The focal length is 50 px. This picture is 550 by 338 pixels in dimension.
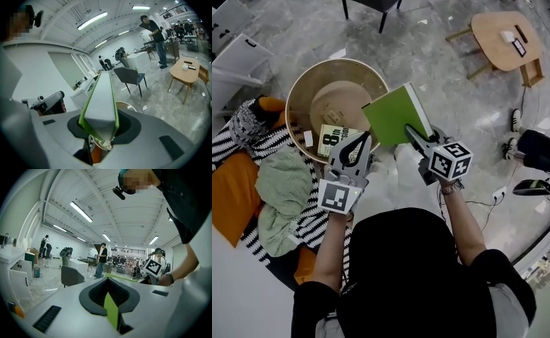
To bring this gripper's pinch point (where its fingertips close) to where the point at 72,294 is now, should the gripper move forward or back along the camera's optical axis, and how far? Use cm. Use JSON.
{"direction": "back", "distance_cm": 5.9}

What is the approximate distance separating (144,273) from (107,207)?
210.2 centimetres

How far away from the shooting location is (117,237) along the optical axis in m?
3.868

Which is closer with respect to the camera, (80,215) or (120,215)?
(120,215)

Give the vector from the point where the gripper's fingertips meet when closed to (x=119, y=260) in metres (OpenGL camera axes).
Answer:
(1.179, -0.651, -4.501)

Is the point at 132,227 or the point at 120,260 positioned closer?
the point at 132,227

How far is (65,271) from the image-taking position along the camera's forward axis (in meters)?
0.620

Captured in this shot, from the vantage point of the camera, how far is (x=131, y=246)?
4.424m

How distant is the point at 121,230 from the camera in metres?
2.813

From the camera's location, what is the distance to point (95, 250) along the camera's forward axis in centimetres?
488.6

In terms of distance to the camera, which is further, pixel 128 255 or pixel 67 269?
pixel 128 255

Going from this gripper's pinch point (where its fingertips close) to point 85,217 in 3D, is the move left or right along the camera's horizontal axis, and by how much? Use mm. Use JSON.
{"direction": "left", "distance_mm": 914}

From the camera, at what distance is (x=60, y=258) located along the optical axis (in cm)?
361.5

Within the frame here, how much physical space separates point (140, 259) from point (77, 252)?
6179 mm

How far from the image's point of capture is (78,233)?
4085mm

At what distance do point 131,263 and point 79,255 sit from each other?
507.5 centimetres

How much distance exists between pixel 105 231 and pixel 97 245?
71.43 inches

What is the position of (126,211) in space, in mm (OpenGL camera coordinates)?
(723, 1548, -1503)

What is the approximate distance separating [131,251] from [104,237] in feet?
9.171

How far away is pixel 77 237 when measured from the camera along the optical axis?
4344mm

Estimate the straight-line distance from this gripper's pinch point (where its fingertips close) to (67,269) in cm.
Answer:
81.0

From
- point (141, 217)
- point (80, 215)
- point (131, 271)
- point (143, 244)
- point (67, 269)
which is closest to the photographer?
point (67, 269)

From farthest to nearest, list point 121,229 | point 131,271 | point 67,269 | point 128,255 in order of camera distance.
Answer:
point 128,255
point 131,271
point 121,229
point 67,269

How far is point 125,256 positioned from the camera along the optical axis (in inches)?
179.62

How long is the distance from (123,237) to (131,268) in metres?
2.860

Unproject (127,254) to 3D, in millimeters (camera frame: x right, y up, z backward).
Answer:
(1971, -202, -4519)

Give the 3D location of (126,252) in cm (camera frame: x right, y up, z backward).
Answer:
(184.7, 1.8, -454.6)
